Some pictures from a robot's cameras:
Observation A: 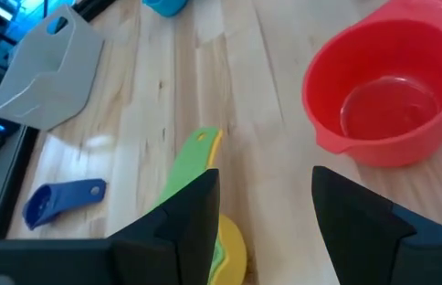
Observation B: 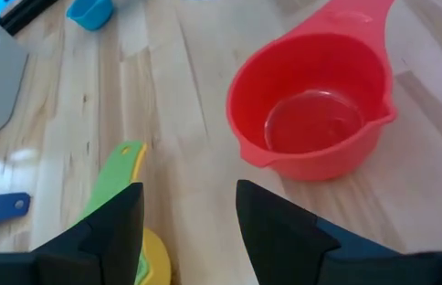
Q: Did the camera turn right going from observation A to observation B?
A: Yes
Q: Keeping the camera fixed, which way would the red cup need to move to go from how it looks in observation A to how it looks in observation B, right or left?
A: Left
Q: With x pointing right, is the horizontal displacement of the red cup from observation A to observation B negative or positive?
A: Negative
